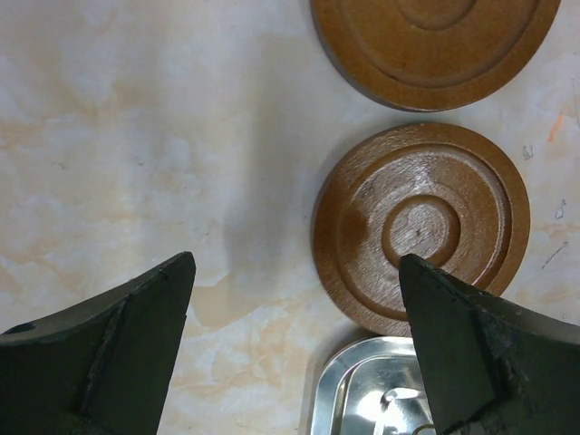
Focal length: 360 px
Input: In this image, how far are the gripper's fingertips from the rectangular steel tray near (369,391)?
(A) 30 millimeters (B) 69 millimeters (C) 46 millimeters (D) 105 millimeters
Output: D
Input: How far must I translate sideways so my jaws align with the dark wooden coaster near (430,190)?
(A) left: 64 millimeters (B) right: 64 millimeters
Output: B
Input: How much does the wrist need to advance for the fingertips to be even with the dark wooden coaster near (430,190)?
(A) 15 millimeters (B) 25 millimeters (C) 63 millimeters (D) 39 millimeters
Output: D
